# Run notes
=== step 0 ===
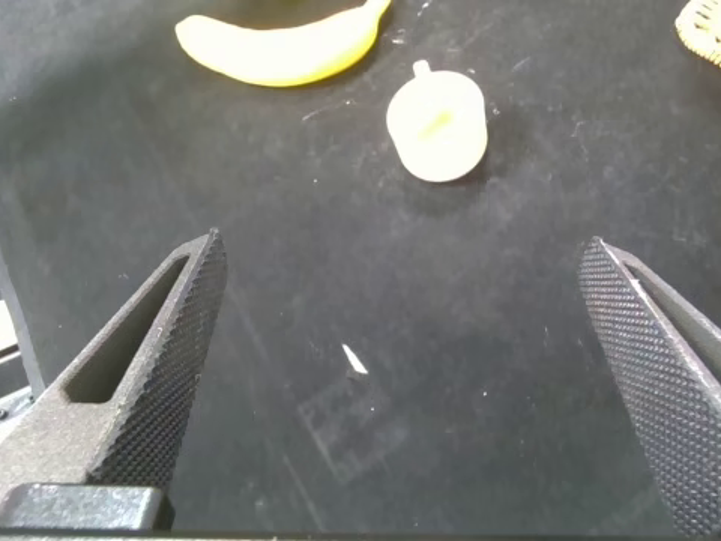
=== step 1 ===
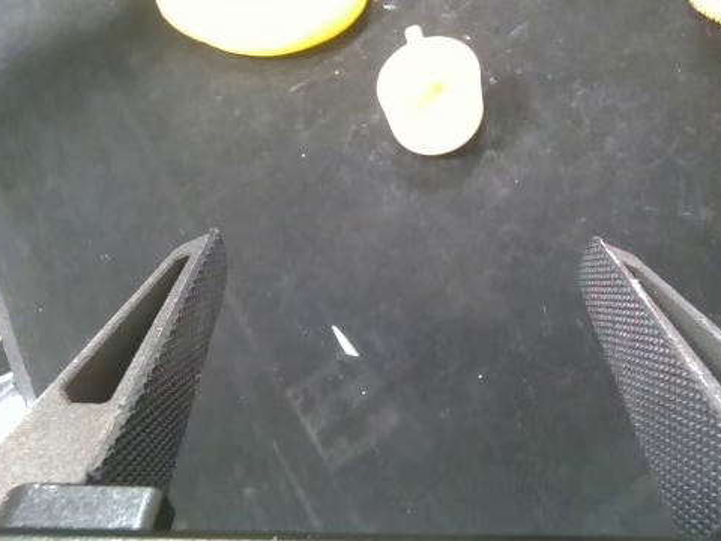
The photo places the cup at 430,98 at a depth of 0.265 metres.
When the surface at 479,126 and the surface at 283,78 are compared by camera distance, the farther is the surface at 283,78.
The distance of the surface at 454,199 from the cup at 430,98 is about 0.056 metres.
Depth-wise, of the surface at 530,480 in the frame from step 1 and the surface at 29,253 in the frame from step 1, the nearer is the surface at 530,480 in the frame from step 1.
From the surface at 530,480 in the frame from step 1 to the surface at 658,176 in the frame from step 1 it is 0.163 metres.
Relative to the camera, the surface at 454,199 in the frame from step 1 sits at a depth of 0.276 metres.
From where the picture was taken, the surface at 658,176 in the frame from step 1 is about 0.245 metres away.
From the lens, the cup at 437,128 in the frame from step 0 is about 0.279 metres away.
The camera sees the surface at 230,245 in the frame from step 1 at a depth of 0.314 metres.
